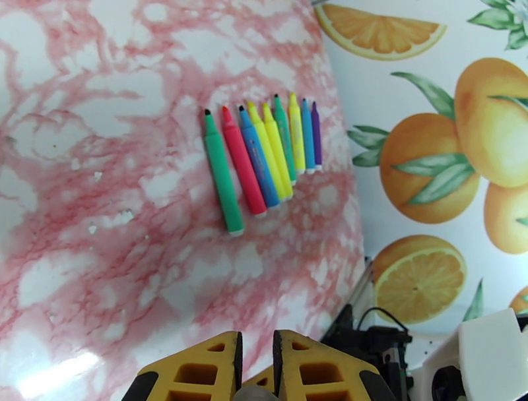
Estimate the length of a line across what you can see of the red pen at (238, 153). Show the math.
Actual span ≈ 12.1 cm
Edges: (223, 106), (260, 216)
Span in pixels = √((260 − 223)² + (216 − 106)²) = 116 px
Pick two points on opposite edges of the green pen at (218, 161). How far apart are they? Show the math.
Actual span ≈ 12.3 cm
Edges: (205, 110), (238, 235)
Span in pixels = √((238 − 205)² + (235 − 110)²) = 129 px
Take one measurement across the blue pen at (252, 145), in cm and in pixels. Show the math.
Actual span ≈ 11.8 cm
Edges: (240, 106), (273, 206)
Span in pixels = √((273 − 240)² + (206 − 106)²) = 105 px
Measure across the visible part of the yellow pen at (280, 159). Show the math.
Actual span ≈ 12.1 cm
Edges: (264, 103), (291, 197)
Span in pixels = √((291 − 264)² + (197 − 103)²) = 98 px
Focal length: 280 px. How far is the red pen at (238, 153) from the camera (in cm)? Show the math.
Depth = focal length × actual span / span in pixels = 280 × 12.1 / 116 = 29.2 cm
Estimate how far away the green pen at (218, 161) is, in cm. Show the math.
Depth = focal length × actual span / span in pixels = 280 × 12.3 / 129 = 26.7 cm
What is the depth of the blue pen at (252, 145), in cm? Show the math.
Depth = focal length × actual span / span in pixels = 280 × 11.8 / 105 = 31.5 cm
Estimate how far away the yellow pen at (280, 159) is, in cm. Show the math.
Depth = focal length × actual span / span in pixels = 280 × 12.1 / 98 = 34.6 cm
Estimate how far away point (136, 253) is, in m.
0.19
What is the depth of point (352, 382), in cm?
5.6
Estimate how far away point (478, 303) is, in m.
0.54
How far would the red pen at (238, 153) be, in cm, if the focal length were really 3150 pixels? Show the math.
Depth = focal length × actual span / span in pixels = 3150 × 12.1 / 116 = 328.6 cm
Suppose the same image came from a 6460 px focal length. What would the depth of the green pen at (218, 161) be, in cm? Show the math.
Depth = focal length × actual span / span in pixels = 6460 × 12.3 / 129 = 616.0 cm
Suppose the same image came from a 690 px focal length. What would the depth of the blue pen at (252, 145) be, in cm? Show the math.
Depth = focal length × actual span / span in pixels = 690 × 11.8 / 105 = 77.5 cm
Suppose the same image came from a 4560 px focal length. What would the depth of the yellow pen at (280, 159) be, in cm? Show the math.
Depth = focal length × actual span / span in pixels = 4560 × 12.1 / 98 = 563.0 cm
